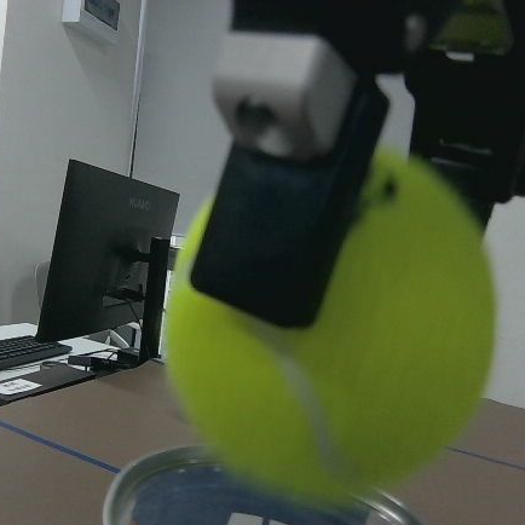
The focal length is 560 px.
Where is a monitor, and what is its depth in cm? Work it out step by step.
Pixel: (115, 218)
Edges: (98, 332), (126, 177)
Apparent size = √((126 − 98)² + (332 − 177)²) = 158 px
True size ≈ 31.4 cm
Distance = focal length × true size ÷ apparent size = 560 × 31.4 ÷ 158 = 111.3 cm
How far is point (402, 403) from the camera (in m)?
0.10
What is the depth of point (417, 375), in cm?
10.1
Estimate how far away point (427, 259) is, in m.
0.10
